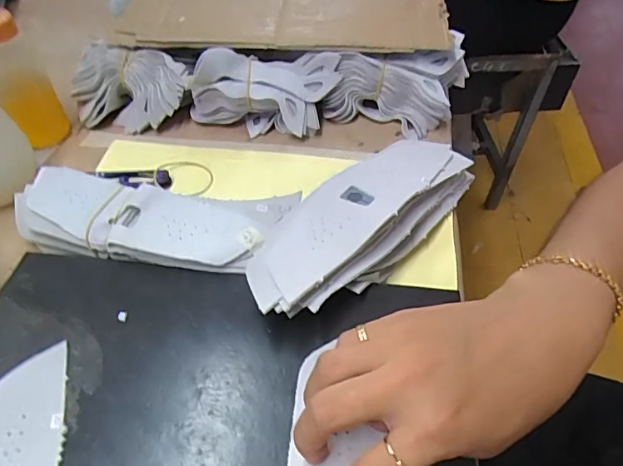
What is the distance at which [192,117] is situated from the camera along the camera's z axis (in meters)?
0.471

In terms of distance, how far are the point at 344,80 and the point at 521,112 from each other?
2.901 feet

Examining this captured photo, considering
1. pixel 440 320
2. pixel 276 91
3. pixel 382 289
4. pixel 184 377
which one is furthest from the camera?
pixel 276 91

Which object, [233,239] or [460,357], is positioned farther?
[233,239]

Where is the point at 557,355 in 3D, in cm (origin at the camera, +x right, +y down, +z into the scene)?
(11.0, 5.5, 21.4)

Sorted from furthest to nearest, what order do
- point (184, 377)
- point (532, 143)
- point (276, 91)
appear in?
point (532, 143) → point (276, 91) → point (184, 377)

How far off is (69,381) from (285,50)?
0.333 meters

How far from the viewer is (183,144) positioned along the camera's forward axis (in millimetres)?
456

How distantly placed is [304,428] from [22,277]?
0.735 feet

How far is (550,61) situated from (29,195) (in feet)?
3.602

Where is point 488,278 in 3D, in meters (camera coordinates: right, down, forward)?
(0.470, 0.120, 1.270)

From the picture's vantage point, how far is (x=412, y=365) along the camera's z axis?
22.2 centimetres

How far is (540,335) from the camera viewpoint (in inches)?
8.64

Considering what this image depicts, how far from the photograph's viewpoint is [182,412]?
26.8 cm

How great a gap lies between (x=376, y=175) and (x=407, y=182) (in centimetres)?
2.4

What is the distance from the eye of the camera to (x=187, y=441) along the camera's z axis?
10.15 inches

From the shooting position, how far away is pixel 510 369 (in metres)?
0.212

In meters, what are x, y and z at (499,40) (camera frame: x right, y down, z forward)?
(0.396, -0.406, 1.009)

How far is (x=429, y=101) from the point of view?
446 millimetres

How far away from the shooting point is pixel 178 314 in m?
0.310

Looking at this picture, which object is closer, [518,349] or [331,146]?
[518,349]

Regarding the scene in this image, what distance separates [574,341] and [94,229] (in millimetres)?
305

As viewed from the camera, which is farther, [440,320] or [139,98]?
[139,98]
